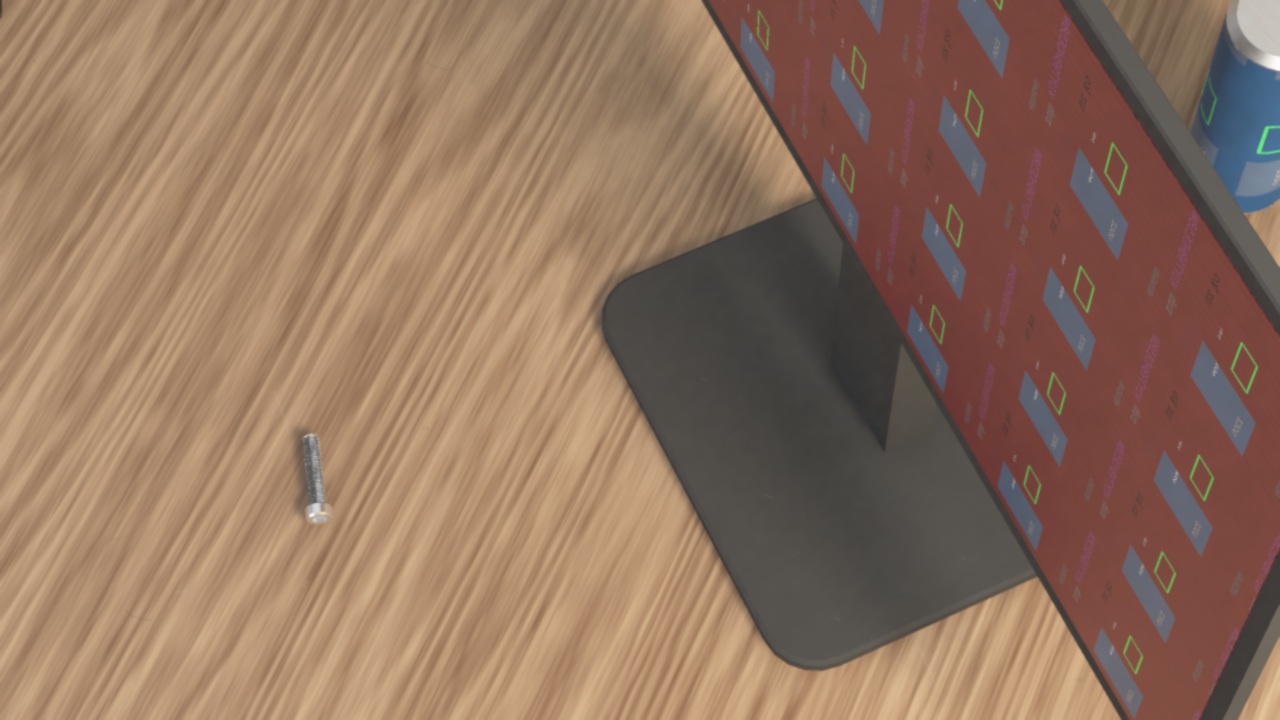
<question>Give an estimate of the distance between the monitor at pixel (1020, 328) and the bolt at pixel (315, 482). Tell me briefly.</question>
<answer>The monitor at pixel (1020, 328) and the bolt at pixel (315, 482) sit about 1.3ft from each other.</answer>
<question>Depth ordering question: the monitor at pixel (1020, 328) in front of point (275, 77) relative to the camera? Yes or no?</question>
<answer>yes</answer>
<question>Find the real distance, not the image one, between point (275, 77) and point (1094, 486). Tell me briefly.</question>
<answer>The straight-line distance between point (275, 77) and point (1094, 486) is 1.9ft.</answer>
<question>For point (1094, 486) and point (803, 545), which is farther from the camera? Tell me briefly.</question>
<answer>Of point (1094, 486) and point (803, 545), the one sitting further away is point (803, 545).</answer>
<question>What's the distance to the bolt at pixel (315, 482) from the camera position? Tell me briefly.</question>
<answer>Along the camera's viewing axis, the bolt at pixel (315, 482) is 4.3ft out.</answer>
